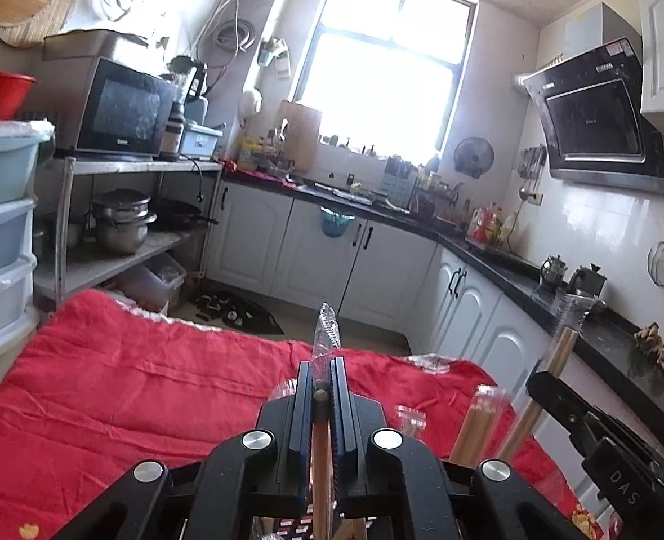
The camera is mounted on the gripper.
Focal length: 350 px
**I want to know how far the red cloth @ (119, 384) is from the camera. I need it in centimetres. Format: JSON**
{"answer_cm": 35.5}

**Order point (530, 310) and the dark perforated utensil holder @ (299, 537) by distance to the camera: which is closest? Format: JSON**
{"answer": "dark perforated utensil holder @ (299, 537)"}

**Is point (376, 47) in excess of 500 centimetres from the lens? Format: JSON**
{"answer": false}

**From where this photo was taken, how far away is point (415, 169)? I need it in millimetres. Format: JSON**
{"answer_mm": 2304}

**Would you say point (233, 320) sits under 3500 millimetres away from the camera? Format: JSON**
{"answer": true}

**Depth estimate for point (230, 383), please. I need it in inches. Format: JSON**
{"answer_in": 17.4}

